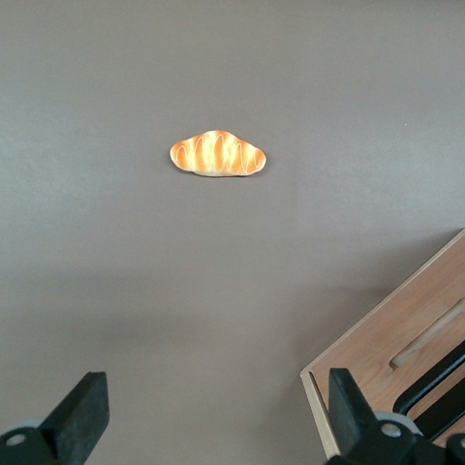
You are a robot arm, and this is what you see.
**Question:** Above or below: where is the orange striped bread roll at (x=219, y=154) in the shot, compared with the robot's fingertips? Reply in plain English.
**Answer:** In the shot, the orange striped bread roll at (x=219, y=154) is above the robot's fingertips.

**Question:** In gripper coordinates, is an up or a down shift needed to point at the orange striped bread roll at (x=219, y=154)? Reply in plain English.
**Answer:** In the gripper's own frame, the vertical direction toward the orange striped bread roll at (x=219, y=154) is up.

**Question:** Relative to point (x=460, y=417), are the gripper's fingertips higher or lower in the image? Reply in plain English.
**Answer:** In the image, the gripper's fingertips appear higher than point (x=460, y=417).

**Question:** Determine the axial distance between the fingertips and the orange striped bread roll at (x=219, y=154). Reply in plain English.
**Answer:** The forward distance from the fingertips along the gripper's axis to the orange striped bread roll at (x=219, y=154) is 15.8 inches.

